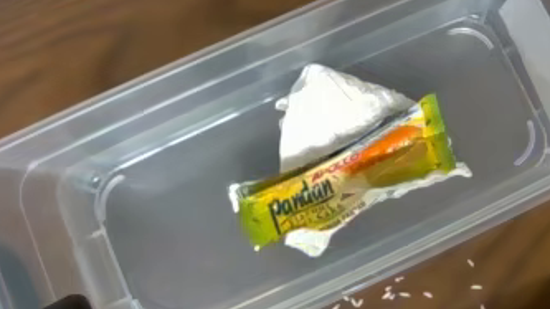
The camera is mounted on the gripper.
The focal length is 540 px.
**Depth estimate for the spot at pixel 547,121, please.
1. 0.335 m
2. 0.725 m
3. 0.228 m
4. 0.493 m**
1.

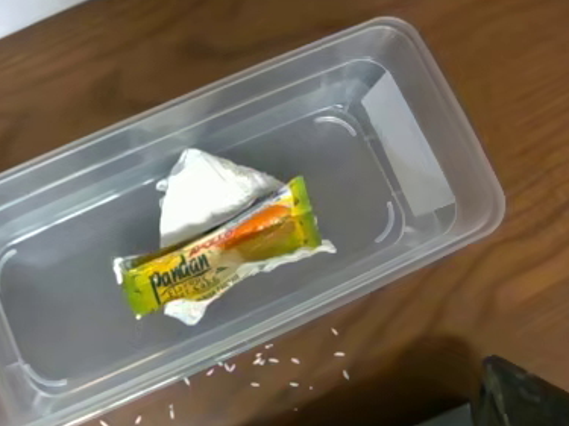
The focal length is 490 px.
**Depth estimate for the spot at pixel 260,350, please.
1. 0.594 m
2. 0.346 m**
2.

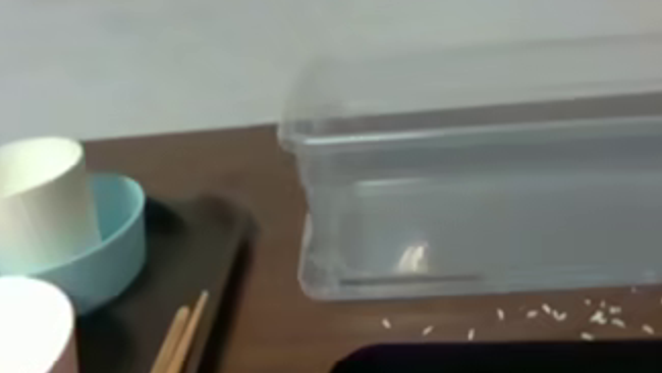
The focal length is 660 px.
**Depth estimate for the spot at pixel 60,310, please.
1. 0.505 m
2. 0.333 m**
2.

